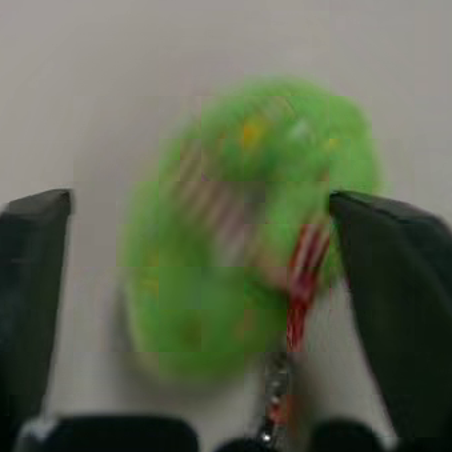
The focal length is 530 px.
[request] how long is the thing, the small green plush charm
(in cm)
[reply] 7.8
